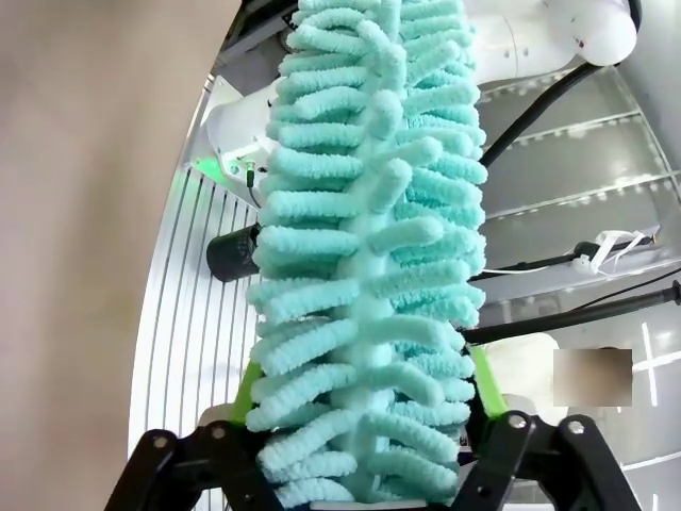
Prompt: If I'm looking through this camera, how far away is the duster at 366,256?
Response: approx. 10.6 cm

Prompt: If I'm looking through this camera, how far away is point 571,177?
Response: approx. 227.1 cm

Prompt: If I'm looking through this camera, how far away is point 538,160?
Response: approx. 243.4 cm

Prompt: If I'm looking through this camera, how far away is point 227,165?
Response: approx. 66.5 cm

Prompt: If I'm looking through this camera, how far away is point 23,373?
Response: approx. 22.0 cm

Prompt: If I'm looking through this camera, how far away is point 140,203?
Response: approx. 36.3 cm

